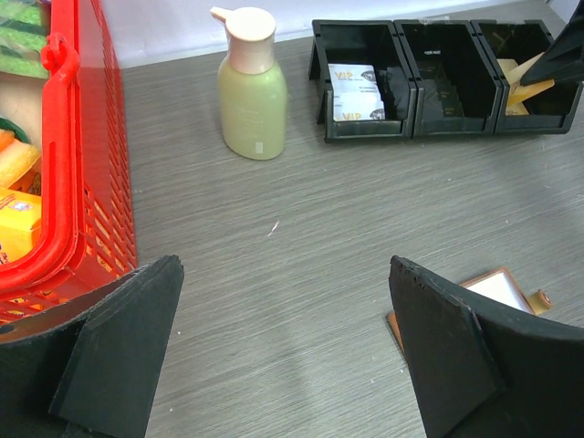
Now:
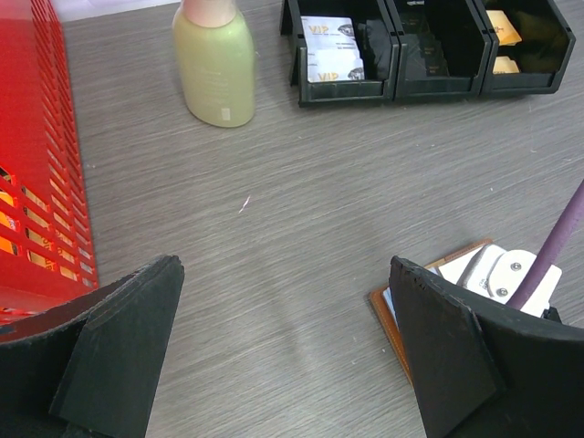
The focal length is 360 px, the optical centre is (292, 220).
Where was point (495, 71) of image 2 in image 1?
[508, 113]
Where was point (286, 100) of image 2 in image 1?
[313, 137]
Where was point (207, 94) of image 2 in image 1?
[244, 130]
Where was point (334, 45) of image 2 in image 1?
[357, 88]
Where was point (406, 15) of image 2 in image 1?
[423, 63]
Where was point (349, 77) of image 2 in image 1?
[370, 116]
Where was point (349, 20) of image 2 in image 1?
[371, 67]
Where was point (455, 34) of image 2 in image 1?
[469, 79]
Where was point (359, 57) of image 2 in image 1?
[381, 99]
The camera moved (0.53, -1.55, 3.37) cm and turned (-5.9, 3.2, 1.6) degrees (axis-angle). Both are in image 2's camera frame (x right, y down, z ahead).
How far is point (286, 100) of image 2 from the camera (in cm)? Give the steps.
In image 1: (313, 137)
Lens distortion: small
With the camera's turn undone = (313, 137) rotated by (5.9, -3.2, -1.6) degrees = (290, 97)
Disparity in x = 290 - 286 = 4 px, too small to triangulate
Depth by eye ~ 46.2 cm
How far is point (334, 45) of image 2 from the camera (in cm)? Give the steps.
In image 1: (357, 88)
Lens distortion: small
With the camera's turn undone = (357, 88) rotated by (5.9, -3.2, -1.6) degrees = (334, 44)
Disparity in y = 44 - 45 = -1 px, too small to triangulate
Depth by eye ~ 47.6 cm
